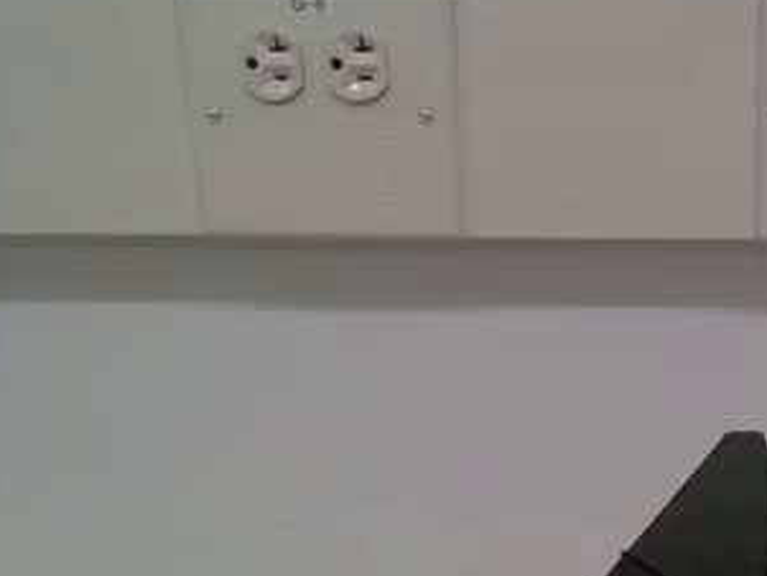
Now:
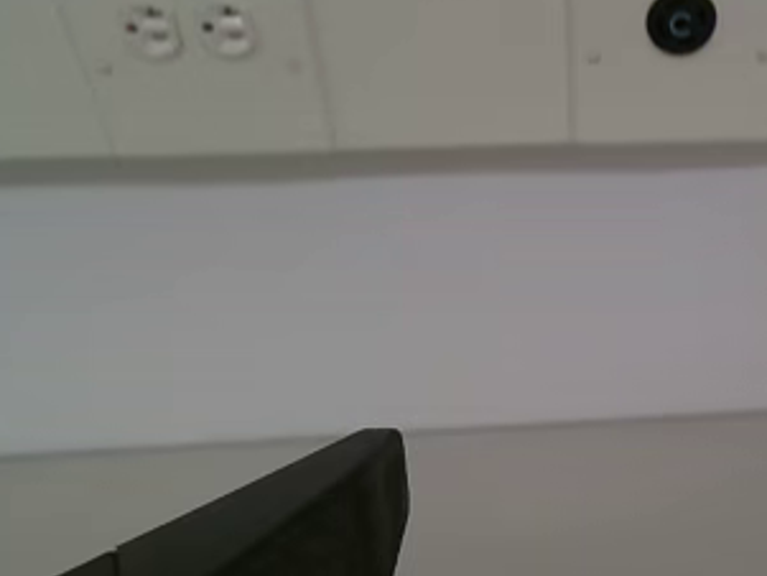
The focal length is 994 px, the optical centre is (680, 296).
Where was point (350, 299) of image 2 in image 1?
[460, 476]
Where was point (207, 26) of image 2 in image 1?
[336, 63]
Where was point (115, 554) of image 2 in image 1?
on the gripper
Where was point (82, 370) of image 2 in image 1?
[124, 560]
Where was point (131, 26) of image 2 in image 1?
[251, 61]
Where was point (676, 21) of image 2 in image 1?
out of view
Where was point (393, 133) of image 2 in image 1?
[536, 213]
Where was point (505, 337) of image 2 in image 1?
hidden
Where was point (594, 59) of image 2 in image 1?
out of view
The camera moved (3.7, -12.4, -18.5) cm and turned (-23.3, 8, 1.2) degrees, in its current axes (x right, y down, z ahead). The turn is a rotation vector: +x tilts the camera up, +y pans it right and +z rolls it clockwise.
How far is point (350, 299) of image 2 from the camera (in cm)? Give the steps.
Match in image 1: (460, 476)
Lens distortion: small
With the camera's turn undone = (460, 476) rotated by (23.3, -8, -1.2) degrees = (304, 71)
Parallax in y = 71 - 299 = -228 px
Pixels from centre = 71 - 296 = -225 px
Depth = (focal length * move down - pixels from centre * move ahead) / parallax = (994 * (-12.4) - (-225) * (-18.5)) / (-228) = (-12325.6 - 4162.5) / (-228) = -16488.1 / (-228) = 72.3 cm
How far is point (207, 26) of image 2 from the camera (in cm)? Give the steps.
Match in image 1: (336, 63)
Lens distortion: small
With the camera's turn undone = (336, 63) rotated by (23.3, -8, -1.2) degrees = (60, -467)
Parallax in y = -467 - 26 = -493 px
Pixels from centre = -467 - 296 = -763 px
Depth = (focal length * move down - pixels from centre * move ahead) / parallax = (994 * (-12.4) - (-763) * (-18.5)) / (-493) = (-12325.6 - 14115.5) / (-493) = -26441.1 / (-493) = 53.6 cm
